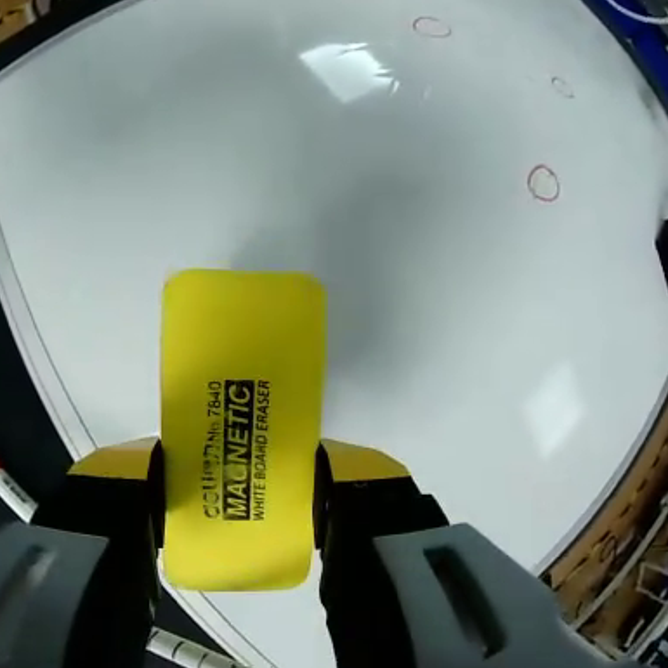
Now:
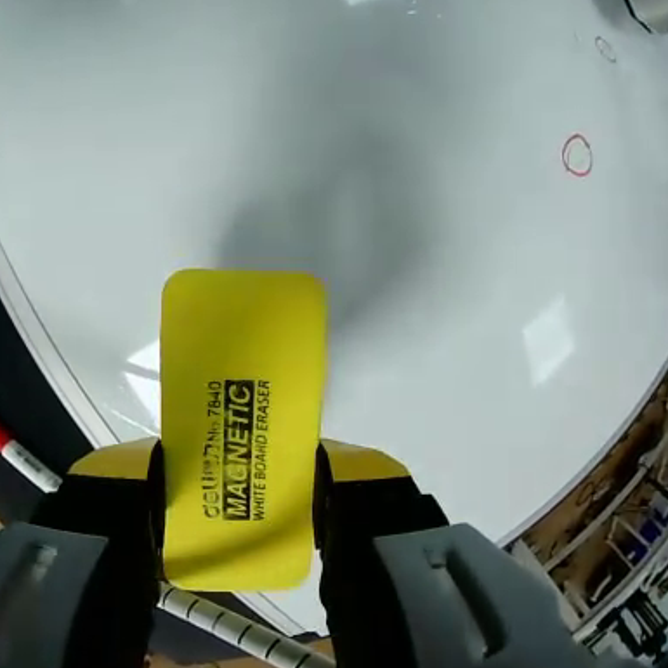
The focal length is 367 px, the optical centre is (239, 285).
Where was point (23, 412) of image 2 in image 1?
[14, 440]
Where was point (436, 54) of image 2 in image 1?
[402, 109]
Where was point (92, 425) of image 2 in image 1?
[84, 453]
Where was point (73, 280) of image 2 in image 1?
[80, 306]
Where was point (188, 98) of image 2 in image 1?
[191, 152]
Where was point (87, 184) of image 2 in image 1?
[100, 222]
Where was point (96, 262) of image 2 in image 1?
[102, 290]
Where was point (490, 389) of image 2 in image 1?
[488, 410]
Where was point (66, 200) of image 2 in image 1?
[80, 234]
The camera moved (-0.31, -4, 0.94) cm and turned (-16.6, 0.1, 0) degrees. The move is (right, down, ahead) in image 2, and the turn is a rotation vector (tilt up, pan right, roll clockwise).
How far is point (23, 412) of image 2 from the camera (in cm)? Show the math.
Match in image 1: (14, 440)
Lens distortion: too large to triangulate
Depth by eye ≈ 19.1 cm
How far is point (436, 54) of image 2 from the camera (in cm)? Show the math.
Match in image 1: (402, 109)
Lens distortion: too large to triangulate
Depth by eye ≈ 15.4 cm
